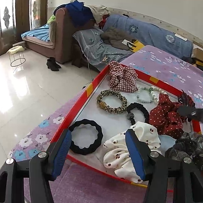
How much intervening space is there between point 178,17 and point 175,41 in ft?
1.663

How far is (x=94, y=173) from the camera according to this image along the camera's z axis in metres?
0.140

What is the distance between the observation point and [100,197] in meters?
0.117

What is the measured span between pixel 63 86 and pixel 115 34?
1.089m

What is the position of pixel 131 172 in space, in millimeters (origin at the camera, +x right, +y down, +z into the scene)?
(35, 82, 115)

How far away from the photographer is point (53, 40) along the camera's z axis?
152.7 centimetres

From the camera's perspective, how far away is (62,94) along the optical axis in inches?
53.04

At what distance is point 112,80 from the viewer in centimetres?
24.9

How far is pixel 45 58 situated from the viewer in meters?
1.924

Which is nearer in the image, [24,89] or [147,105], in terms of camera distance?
[147,105]

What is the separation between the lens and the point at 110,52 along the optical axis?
1353mm

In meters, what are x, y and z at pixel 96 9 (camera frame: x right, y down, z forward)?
(-0.077, -1.476, 1.464)

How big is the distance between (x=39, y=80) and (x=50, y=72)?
0.789 feet

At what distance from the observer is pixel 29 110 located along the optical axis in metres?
1.119

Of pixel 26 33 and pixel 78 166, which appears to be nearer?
pixel 78 166

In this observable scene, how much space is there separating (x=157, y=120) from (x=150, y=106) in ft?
0.207
